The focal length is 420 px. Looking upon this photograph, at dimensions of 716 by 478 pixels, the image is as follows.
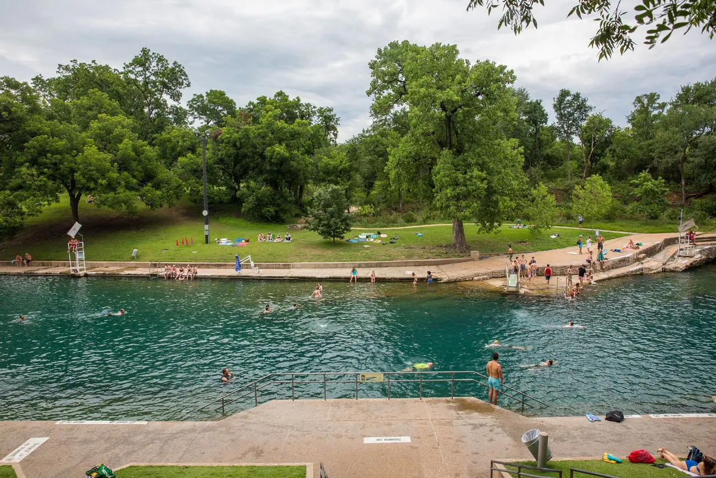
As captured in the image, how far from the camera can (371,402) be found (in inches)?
547

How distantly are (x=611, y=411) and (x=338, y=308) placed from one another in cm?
1735

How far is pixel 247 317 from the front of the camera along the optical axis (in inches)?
1030

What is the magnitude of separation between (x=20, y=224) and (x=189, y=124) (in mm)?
37401

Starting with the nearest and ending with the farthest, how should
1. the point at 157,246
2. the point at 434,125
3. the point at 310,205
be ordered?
the point at 434,125 → the point at 157,246 → the point at 310,205

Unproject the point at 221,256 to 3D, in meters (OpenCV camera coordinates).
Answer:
(-13.55, 1.69, 41.91)

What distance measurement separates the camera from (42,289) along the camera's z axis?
33750 millimetres

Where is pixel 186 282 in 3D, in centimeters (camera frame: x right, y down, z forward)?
(-1461, 371, 3606)

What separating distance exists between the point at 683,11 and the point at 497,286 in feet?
86.3

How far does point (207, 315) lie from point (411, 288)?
584 inches

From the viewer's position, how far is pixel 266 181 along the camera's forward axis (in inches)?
2334

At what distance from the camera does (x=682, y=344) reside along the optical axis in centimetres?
2042

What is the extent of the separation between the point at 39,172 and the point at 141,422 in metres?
41.4

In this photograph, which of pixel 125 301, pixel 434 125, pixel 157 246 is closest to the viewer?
pixel 125 301

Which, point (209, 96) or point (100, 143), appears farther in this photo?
point (209, 96)

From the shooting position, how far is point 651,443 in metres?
11.2

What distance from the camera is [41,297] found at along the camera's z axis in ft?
102

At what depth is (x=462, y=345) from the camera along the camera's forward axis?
20.9 meters

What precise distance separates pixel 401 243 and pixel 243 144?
28.0 metres

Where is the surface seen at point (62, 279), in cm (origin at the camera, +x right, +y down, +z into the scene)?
(-2604, 359, 3731)

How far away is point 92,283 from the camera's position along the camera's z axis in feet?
118

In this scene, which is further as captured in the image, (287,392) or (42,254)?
(42,254)
